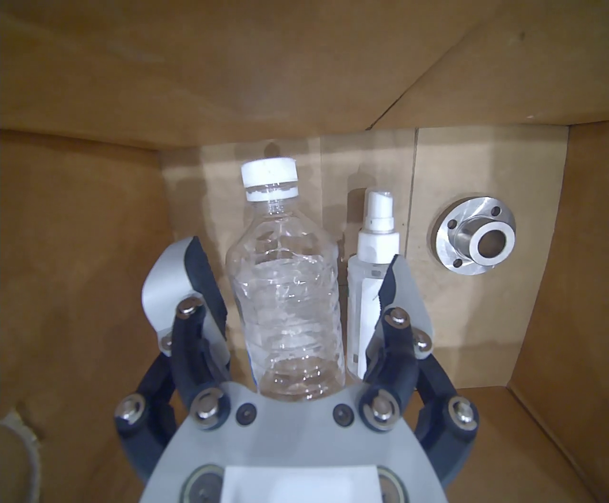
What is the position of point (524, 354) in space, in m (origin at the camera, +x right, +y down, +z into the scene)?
(0.197, 0.087, 0.181)

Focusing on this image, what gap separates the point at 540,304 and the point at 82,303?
12.16 inches

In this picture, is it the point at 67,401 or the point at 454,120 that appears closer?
the point at 67,401

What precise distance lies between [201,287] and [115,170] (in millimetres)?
95

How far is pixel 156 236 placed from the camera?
0.525 ft

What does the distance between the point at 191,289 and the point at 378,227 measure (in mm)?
106

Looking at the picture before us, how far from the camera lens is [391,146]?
0.485ft

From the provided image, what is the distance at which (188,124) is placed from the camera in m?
0.10

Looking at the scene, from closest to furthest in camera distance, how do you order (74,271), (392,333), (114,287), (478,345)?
(392,333), (74,271), (114,287), (478,345)

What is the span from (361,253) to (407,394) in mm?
88

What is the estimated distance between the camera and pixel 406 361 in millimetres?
71

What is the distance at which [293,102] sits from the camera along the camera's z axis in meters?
0.09

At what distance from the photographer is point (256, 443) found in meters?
0.05

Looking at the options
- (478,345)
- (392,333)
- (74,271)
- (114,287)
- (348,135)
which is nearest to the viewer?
(392,333)

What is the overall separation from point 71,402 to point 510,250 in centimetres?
26.1

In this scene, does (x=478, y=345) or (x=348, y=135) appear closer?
(x=348, y=135)

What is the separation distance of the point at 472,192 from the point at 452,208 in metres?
0.02

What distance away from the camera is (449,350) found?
0.19 metres

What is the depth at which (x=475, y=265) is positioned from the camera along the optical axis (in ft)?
0.53

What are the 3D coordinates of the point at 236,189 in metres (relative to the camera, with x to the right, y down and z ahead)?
(-0.043, -0.047, 0.163)

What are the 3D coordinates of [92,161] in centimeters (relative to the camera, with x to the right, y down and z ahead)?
(-10.6, -4.9, 11.2)

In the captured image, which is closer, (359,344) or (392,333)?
(392,333)

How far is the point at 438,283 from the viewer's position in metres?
0.17
